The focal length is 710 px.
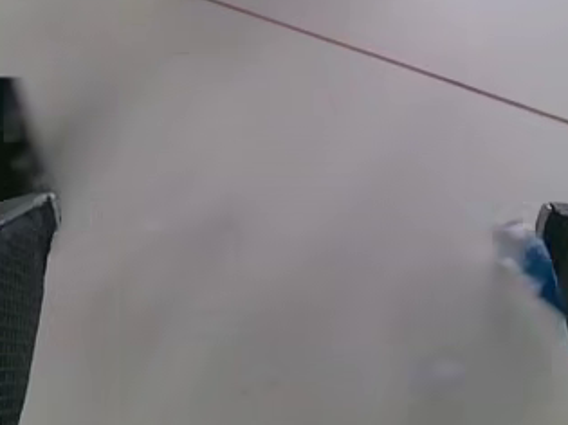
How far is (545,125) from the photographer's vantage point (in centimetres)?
21.7

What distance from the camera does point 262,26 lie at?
25.3 cm

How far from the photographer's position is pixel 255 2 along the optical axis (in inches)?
10.25

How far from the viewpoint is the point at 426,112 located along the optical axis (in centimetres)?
22.3

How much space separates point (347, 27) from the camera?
0.819ft

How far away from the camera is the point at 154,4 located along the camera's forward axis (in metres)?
0.264

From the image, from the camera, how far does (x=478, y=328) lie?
17.4 cm

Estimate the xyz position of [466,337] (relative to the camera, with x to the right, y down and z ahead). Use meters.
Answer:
(0.043, 0.030, 0.173)

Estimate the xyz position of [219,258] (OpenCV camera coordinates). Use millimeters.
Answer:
(-18, 12, 192)

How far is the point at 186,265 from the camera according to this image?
190 mm

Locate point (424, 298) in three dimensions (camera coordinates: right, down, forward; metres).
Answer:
(0.035, 0.021, 0.181)

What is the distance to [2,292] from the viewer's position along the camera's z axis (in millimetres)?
78
